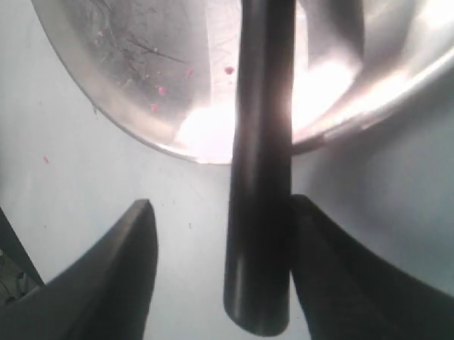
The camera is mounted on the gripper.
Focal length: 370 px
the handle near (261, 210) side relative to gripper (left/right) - Right
